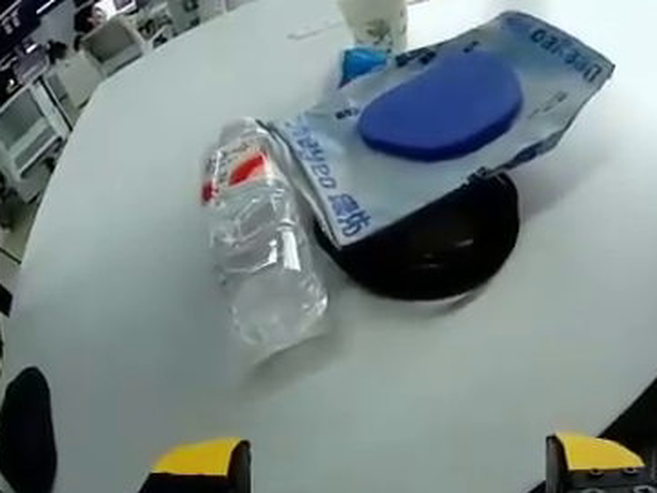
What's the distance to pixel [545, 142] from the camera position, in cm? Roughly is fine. approx. 18 cm
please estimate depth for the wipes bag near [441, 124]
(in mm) approx. 205 mm
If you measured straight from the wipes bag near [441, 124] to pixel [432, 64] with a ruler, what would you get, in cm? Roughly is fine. approx. 7 cm
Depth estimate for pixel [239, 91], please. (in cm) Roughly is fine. approx. 43 cm
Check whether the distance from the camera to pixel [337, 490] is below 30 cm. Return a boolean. true
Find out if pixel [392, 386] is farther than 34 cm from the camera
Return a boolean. false
